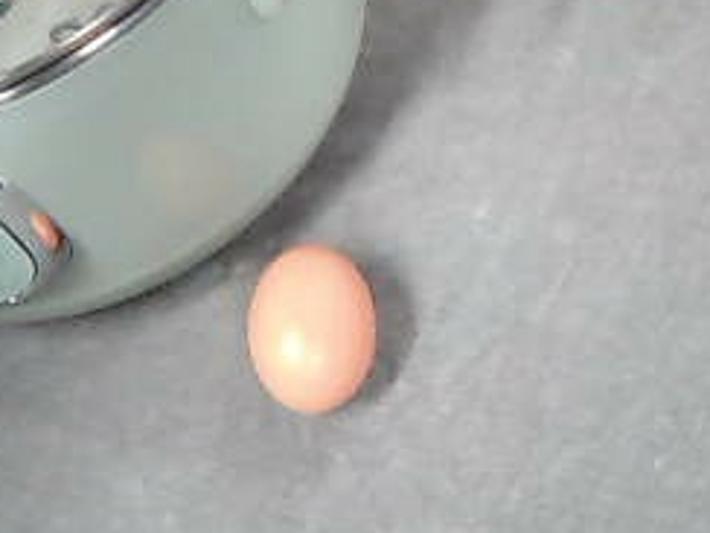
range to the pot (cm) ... 38
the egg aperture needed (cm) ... 4
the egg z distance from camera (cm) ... 42
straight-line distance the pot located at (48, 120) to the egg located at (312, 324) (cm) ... 11
